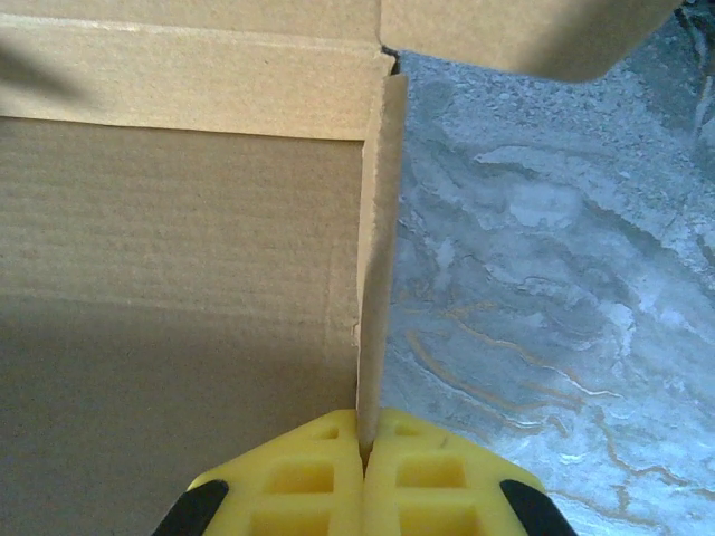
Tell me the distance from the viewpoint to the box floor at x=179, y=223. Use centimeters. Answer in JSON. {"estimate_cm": 11.9}
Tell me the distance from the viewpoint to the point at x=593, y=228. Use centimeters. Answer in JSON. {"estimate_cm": 14.4}
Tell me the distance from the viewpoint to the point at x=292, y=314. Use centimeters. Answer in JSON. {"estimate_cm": 11.9}
